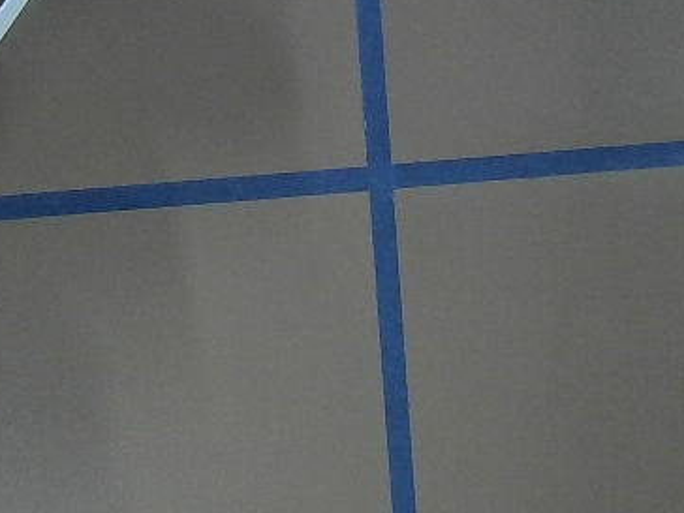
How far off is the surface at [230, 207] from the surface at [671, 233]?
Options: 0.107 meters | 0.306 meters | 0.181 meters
0.181 meters
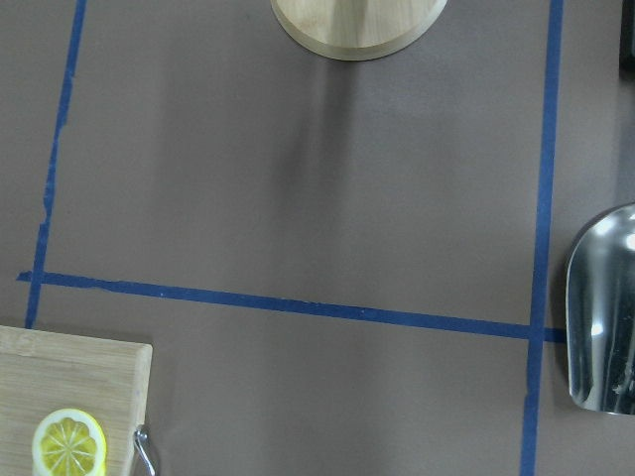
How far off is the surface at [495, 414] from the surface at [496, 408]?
0.004 meters
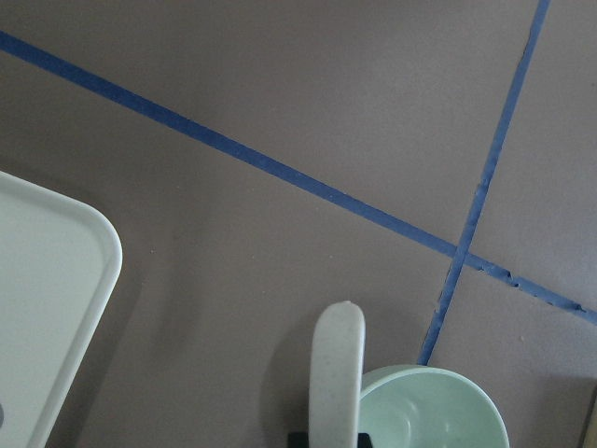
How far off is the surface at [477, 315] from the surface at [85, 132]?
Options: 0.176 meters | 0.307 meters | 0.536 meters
0.307 meters
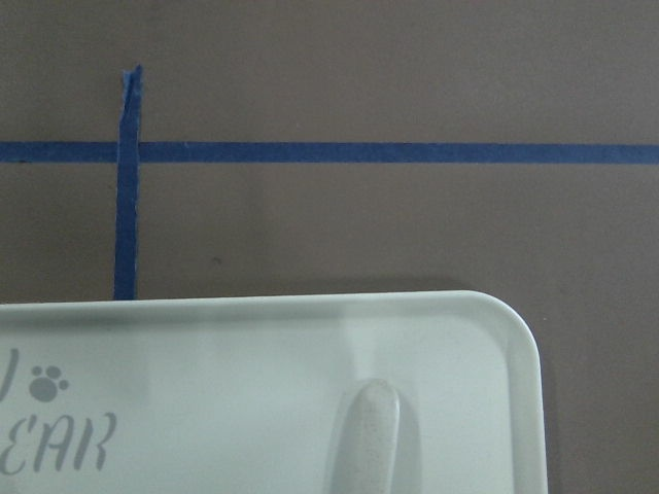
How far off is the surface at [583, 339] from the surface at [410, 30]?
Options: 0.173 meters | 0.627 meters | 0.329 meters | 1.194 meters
0.173 meters
